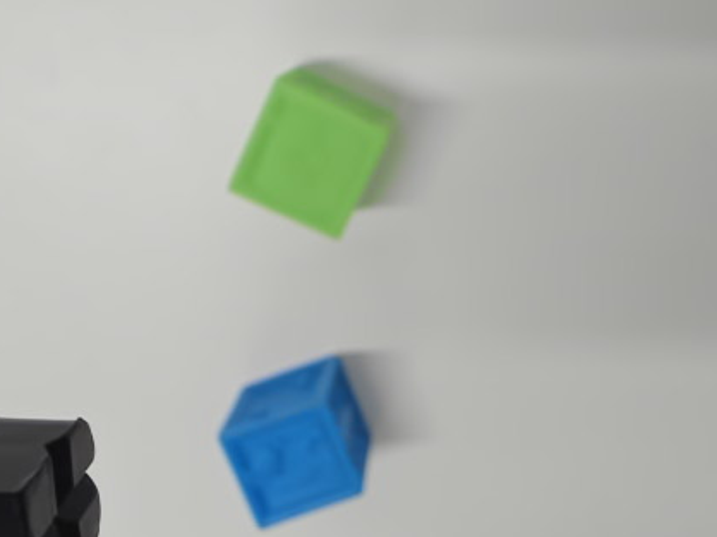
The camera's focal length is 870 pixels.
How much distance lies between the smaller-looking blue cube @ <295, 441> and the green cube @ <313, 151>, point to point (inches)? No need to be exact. about 5 inches
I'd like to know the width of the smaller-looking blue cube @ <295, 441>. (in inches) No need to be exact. about 3 inches
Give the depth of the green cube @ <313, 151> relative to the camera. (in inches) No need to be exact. about 15 inches
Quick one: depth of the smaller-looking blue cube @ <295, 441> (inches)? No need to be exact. about 16 inches
